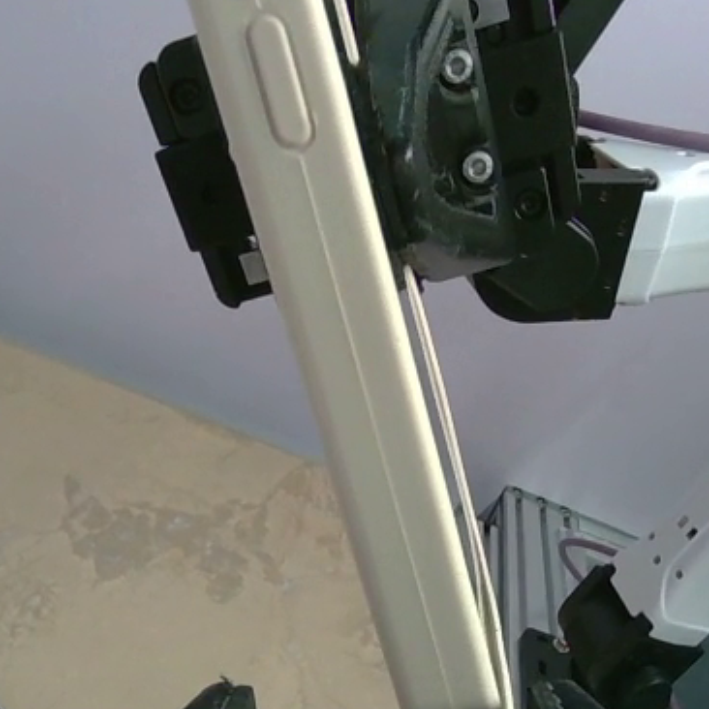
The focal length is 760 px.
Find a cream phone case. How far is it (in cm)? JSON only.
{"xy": [268, 43], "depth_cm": 6.9}
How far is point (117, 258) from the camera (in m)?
0.760
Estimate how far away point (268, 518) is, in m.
0.672
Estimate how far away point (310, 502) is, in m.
0.713
